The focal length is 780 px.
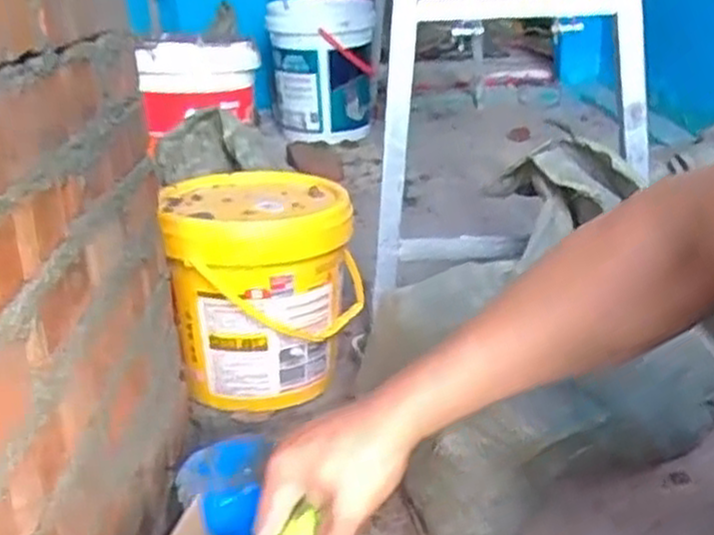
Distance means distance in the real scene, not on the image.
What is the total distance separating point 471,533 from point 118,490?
0.326 meters

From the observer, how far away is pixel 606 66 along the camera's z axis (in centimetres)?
263.9

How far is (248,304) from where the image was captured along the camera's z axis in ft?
2.988

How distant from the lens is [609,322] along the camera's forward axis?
0.478 m

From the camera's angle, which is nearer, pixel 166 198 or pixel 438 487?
pixel 438 487

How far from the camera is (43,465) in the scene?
0.447 meters

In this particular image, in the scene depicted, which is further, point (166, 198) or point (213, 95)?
point (213, 95)

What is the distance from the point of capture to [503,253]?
3.354 ft

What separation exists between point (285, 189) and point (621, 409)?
0.505 m

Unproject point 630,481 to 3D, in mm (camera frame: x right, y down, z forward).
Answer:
(291, 228, 821)

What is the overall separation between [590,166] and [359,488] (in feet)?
2.008

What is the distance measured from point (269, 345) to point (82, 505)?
437 mm

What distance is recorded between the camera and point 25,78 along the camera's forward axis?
45.3cm

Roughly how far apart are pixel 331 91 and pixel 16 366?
194.5cm

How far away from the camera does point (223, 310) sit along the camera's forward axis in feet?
2.995

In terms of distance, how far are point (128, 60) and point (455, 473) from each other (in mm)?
476

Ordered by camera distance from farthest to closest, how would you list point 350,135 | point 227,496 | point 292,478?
point 350,135 > point 227,496 > point 292,478

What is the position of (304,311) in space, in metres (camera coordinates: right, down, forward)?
(-0.063, 0.053, 0.937)

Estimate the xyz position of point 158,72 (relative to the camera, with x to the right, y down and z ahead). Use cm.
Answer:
(-36.7, -36.2, 146.7)

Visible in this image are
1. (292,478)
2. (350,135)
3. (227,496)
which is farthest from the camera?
(350,135)

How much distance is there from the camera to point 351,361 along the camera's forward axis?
109.1 cm

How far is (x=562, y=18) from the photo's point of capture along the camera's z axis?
0.980m

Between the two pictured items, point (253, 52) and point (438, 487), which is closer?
point (438, 487)
